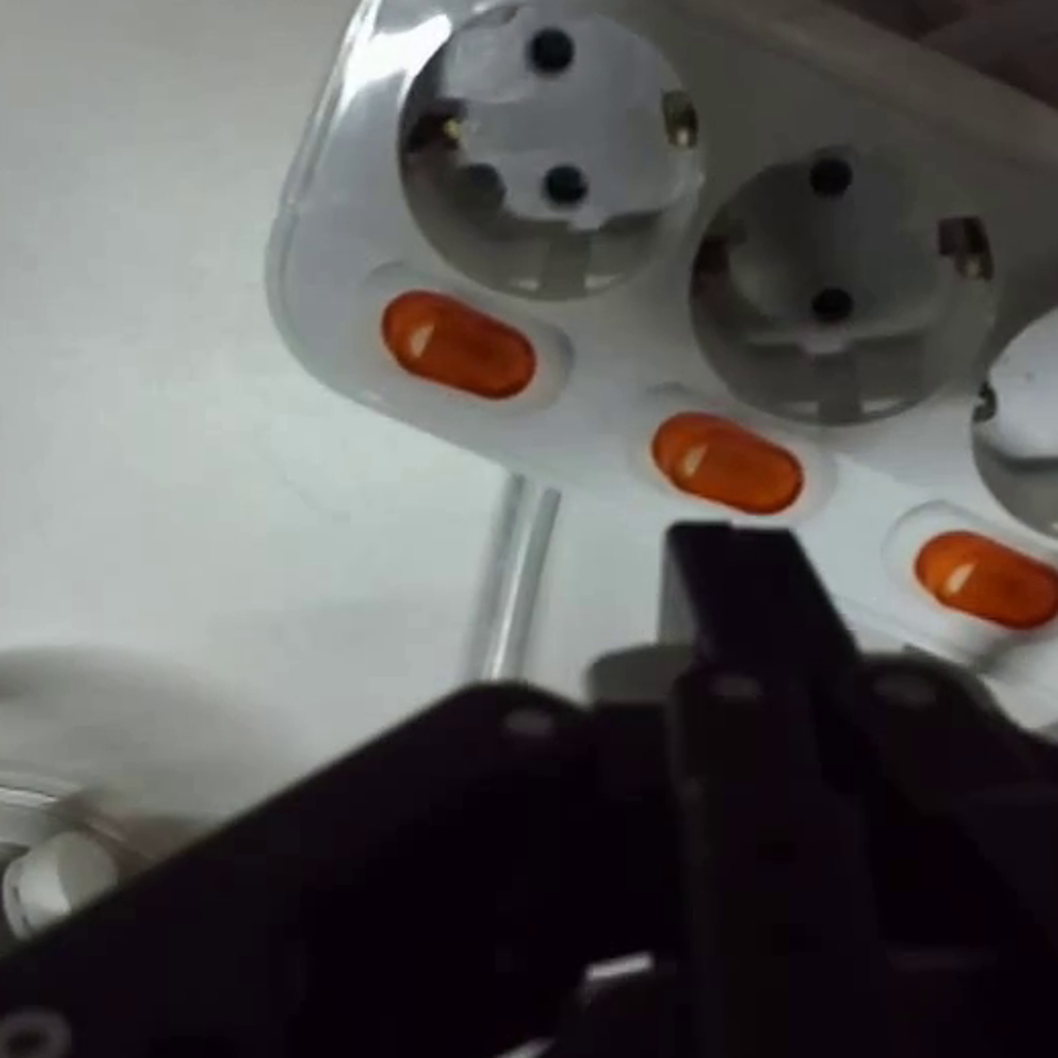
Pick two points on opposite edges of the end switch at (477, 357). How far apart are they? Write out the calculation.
Actual size: about 2.3 cm
Edges: (381, 311), (530, 383)
Size in pixels = sqrt((530 - 381)^2 + (383 - 311)^2) = 165 px
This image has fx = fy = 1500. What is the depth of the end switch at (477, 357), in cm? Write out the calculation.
Depth = focal length * actual size / size in pixels = 1500 * 2.3 / 165 = 20.9 cm
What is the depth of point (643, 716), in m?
0.134
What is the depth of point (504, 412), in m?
0.214
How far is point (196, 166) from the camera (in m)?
0.252
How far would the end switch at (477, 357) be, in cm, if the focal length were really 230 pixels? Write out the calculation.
Depth = focal length * actual size / size in pixels = 230 * 2.3 / 165 = 3.2 cm
